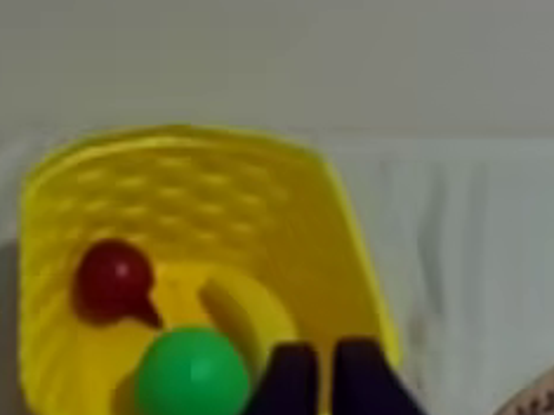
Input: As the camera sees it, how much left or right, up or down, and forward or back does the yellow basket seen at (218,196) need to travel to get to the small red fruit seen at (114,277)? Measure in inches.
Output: Left: 2.5 inches, down: 2.0 inches, back: 1.6 inches.
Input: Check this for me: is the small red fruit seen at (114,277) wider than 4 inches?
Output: No.
